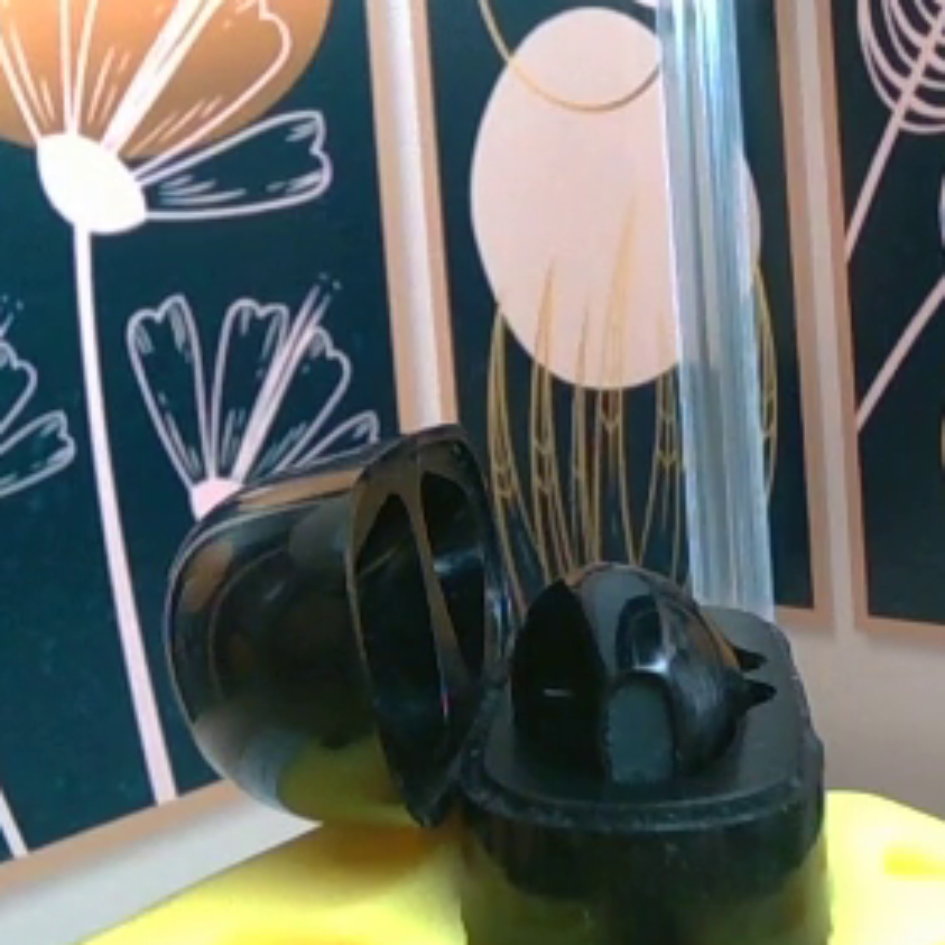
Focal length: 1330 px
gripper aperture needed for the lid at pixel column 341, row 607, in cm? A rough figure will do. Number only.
2
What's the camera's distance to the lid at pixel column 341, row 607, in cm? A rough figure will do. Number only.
7
